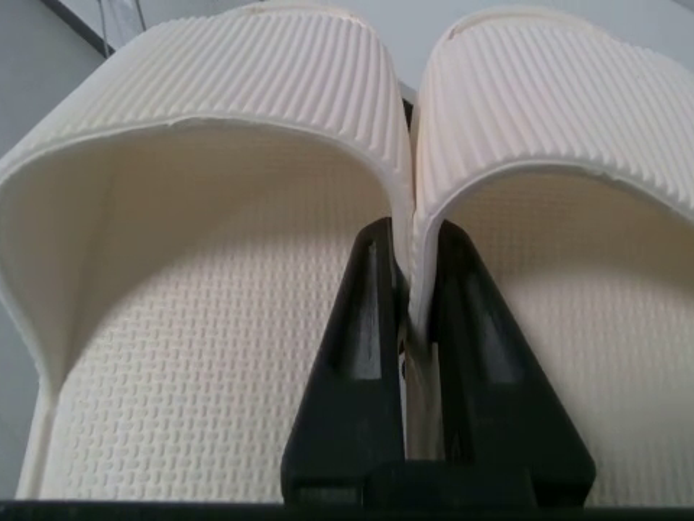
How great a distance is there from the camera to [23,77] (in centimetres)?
145.3

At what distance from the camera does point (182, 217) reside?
223 mm

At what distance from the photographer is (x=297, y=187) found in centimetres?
22.5

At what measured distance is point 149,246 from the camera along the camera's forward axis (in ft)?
0.700

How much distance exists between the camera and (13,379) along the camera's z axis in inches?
39.29

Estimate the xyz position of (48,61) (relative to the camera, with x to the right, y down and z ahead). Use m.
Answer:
(-0.906, -0.605, 1.472)

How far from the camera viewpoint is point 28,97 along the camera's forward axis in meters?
1.409

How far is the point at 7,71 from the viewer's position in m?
1.462

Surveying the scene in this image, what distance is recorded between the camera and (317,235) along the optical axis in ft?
0.745

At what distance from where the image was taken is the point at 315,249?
0.745 feet
